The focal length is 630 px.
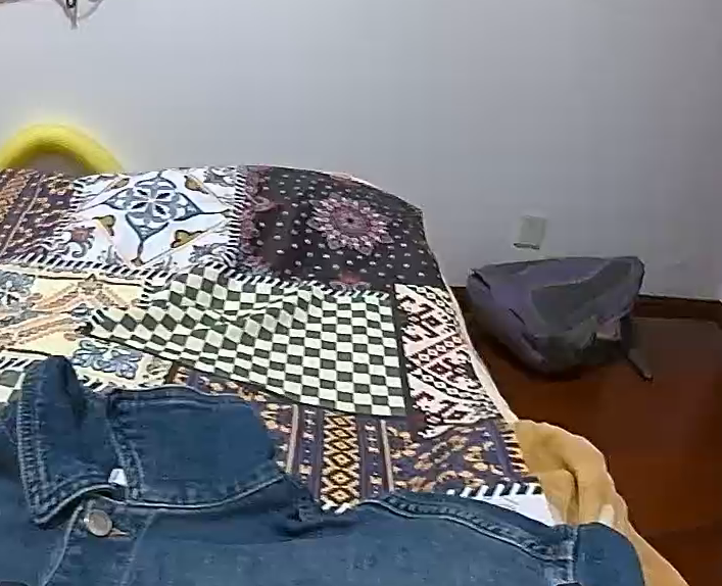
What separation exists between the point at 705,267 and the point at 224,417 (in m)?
1.986

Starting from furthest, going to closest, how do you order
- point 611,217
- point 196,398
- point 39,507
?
point 611,217, point 196,398, point 39,507

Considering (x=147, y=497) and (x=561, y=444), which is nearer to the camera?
(x=147, y=497)

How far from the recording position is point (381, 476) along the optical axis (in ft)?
1.393

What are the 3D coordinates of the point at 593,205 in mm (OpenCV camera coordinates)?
(667, -271, 1726)

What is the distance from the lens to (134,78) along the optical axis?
51.60 inches

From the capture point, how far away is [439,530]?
311mm

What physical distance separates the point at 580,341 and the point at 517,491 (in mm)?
1175

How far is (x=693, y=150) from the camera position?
1.699m

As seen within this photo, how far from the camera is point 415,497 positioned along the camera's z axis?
0.349 meters

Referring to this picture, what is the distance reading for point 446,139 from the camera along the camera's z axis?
1.551m

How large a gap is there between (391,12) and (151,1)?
1.747 feet

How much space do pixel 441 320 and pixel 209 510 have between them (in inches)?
14.60

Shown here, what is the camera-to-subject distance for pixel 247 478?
0.360m

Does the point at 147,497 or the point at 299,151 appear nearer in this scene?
the point at 147,497

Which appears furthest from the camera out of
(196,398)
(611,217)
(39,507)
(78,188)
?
(611,217)

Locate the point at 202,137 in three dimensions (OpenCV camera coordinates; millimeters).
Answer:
(-355, -373, 1415)

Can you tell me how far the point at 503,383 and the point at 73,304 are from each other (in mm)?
1094

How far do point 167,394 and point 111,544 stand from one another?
0.102 metres

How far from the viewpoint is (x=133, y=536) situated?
1.046 feet

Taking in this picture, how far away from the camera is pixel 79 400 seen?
37.0 cm

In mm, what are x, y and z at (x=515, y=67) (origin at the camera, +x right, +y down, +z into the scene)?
(392, -578, 1496)
